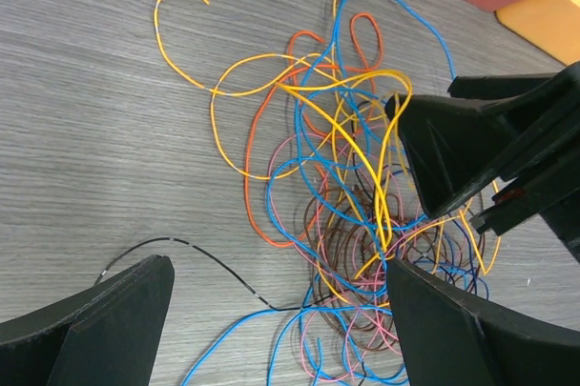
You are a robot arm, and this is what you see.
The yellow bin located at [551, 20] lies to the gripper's right.
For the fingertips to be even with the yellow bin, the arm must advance two hundred eighty-five millimetres.
